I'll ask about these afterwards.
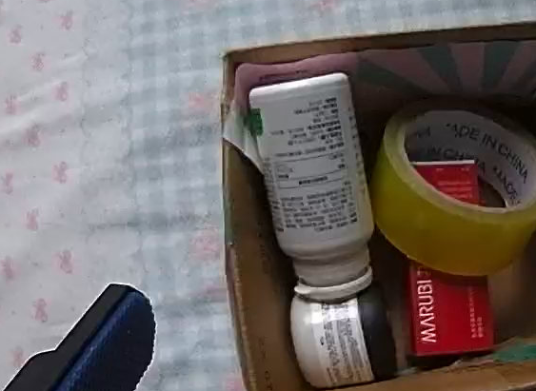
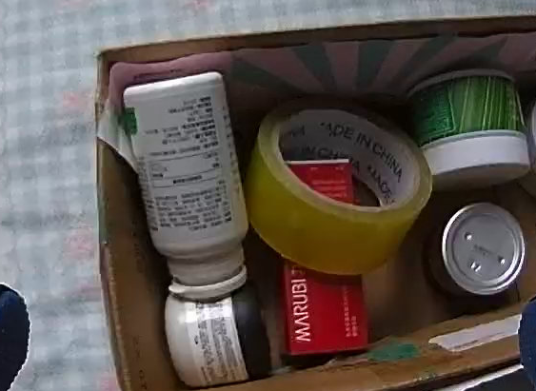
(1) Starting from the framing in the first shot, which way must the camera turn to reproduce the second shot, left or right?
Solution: Right.
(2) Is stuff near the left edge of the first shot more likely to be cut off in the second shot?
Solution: Yes.
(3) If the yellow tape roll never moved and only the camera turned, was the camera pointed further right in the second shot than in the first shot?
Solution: Yes.
